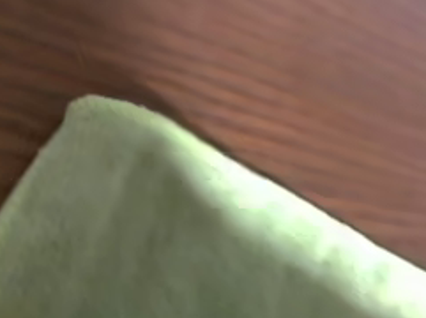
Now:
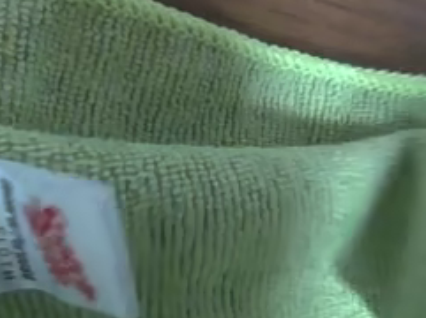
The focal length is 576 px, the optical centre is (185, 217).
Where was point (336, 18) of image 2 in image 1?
[249, 9]
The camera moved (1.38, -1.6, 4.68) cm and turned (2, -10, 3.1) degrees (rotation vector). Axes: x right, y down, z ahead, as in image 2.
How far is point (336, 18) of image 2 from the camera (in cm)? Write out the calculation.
In image 1: (249, 9)
Lens distortion: small
Without the rotation = (249, 9) rotated by (-2, 10, -3.1) degrees = (341, 19)
Parallax in x = 341 - 336 = 5 px, too small to triangulate
Depth: about 14.5 cm
